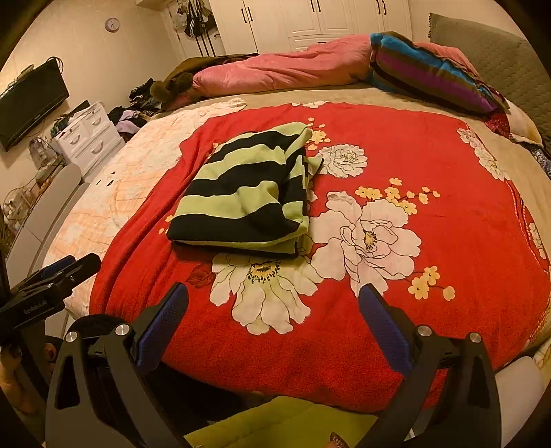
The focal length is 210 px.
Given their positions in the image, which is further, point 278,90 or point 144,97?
point 144,97

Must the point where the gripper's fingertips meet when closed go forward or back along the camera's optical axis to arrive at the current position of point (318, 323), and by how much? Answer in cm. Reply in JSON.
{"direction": "forward", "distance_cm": 7.3}

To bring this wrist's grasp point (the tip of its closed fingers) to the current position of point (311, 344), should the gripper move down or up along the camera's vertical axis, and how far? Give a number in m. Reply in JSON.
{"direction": "down", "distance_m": 0.085}

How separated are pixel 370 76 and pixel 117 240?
104.3 centimetres

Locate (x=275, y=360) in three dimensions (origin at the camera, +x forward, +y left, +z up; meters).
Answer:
(0.191, -0.002, -0.141)

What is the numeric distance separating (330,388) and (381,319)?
0.480ft

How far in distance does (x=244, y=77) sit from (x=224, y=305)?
947mm

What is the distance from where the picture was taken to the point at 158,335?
0.236 feet

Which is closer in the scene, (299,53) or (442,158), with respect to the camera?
(442,158)

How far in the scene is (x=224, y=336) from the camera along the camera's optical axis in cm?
21.7

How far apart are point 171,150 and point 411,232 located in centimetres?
66.2

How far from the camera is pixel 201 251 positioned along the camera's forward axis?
301 mm

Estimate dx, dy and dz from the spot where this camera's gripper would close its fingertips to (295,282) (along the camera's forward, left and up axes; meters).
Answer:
(0.107, -0.024, -0.027)

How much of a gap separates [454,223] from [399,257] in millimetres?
125

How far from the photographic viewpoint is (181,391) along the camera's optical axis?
182mm

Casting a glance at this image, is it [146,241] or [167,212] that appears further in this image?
[167,212]

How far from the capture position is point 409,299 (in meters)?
0.186

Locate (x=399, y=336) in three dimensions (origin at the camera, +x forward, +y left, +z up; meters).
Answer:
(0.063, -0.049, -0.043)

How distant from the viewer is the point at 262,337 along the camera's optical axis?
0.209 meters

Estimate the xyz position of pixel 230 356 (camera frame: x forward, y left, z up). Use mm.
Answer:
(201, 48, -145)

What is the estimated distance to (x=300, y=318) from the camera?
0.209m

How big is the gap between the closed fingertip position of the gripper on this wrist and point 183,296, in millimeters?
57

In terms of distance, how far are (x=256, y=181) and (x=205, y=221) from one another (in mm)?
89

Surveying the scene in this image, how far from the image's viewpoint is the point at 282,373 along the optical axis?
0.182m

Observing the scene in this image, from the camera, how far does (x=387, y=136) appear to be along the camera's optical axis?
395mm

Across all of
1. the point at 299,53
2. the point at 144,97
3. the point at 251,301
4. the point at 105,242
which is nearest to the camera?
the point at 251,301

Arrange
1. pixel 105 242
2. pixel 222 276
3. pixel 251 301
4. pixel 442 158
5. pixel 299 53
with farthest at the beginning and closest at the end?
pixel 299 53, pixel 105 242, pixel 442 158, pixel 222 276, pixel 251 301
